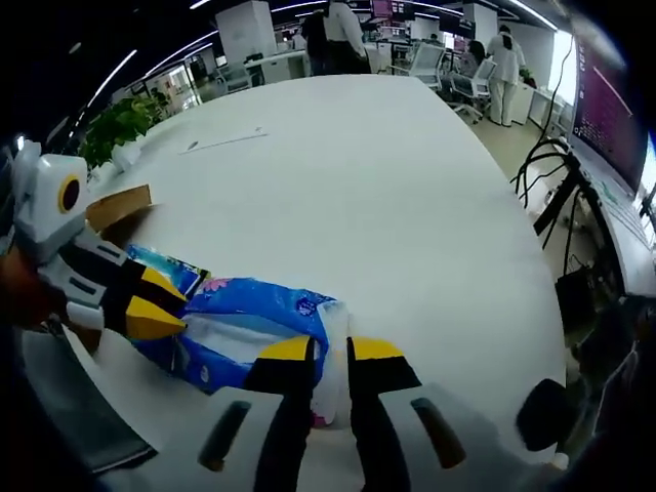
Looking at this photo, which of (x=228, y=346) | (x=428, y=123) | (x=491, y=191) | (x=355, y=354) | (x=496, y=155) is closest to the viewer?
(x=355, y=354)

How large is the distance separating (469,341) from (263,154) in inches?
16.00

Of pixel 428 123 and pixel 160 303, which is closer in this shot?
pixel 160 303

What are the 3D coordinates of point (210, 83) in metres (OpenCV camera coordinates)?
(-2.842, -3.825, 3.554)

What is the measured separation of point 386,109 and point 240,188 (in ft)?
1.256

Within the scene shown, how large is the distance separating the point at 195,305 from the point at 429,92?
2.605ft

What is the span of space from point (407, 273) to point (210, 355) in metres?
0.181

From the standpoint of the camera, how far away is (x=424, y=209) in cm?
23.8

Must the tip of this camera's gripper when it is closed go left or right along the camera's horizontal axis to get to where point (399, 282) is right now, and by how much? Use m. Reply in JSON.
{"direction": "right", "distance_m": 0.055}

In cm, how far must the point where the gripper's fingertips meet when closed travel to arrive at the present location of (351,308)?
5.6

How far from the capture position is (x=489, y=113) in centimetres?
193.5

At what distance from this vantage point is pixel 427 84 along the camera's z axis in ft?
5.364

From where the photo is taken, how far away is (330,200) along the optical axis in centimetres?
26.4

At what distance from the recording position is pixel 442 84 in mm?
1702

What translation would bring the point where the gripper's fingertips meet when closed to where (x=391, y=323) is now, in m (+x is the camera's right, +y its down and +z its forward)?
(0.042, 0.014, 0.043)

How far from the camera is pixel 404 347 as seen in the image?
0.513 ft

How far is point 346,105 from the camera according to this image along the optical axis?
46.5 cm

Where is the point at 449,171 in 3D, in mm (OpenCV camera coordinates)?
(182, -106, 276)

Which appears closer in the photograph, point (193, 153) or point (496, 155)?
point (193, 153)

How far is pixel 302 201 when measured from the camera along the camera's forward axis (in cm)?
26.9

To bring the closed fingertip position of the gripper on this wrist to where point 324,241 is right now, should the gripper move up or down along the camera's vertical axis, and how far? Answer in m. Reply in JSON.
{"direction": "up", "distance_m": 0.056}

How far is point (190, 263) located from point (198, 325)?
5.37 inches

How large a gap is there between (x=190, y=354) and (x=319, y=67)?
112.99 inches

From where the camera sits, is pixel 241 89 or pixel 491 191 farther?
pixel 241 89

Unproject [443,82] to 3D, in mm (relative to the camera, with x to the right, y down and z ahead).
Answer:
(1298, -1811, 1682)

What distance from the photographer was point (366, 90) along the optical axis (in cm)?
53.9

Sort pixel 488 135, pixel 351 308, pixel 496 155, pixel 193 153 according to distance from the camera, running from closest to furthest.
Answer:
1. pixel 351 308
2. pixel 193 153
3. pixel 496 155
4. pixel 488 135
